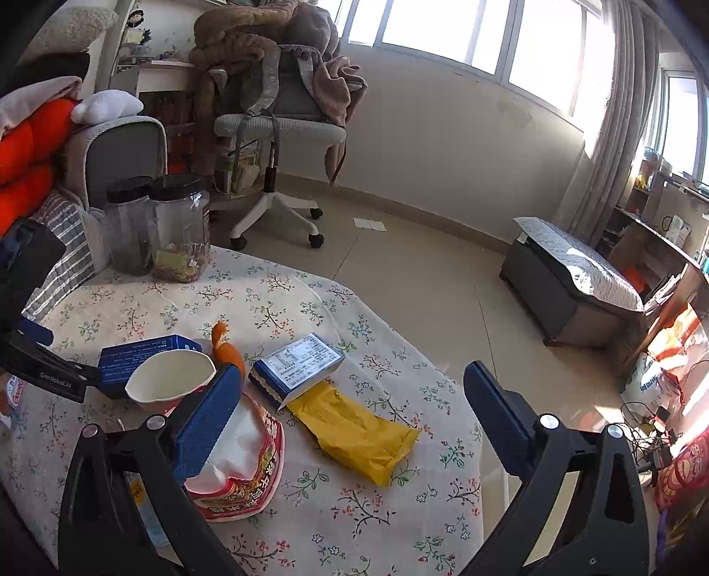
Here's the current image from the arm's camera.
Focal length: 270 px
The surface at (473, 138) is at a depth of 134 cm.
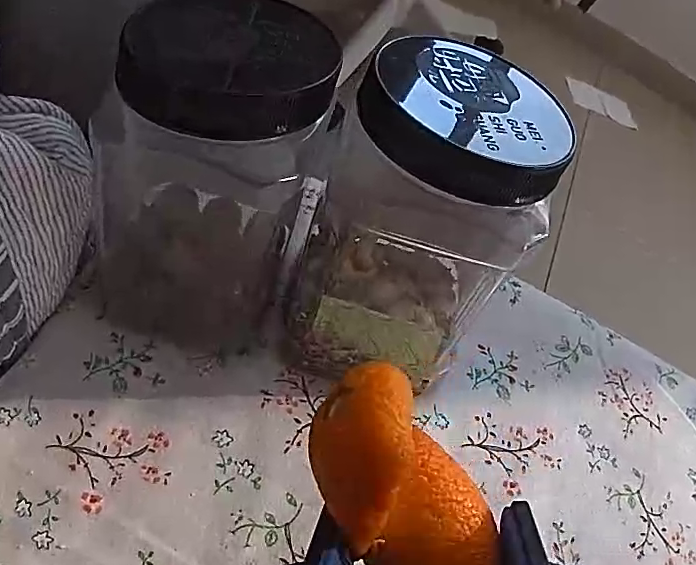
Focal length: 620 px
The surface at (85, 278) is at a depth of 33 cm.
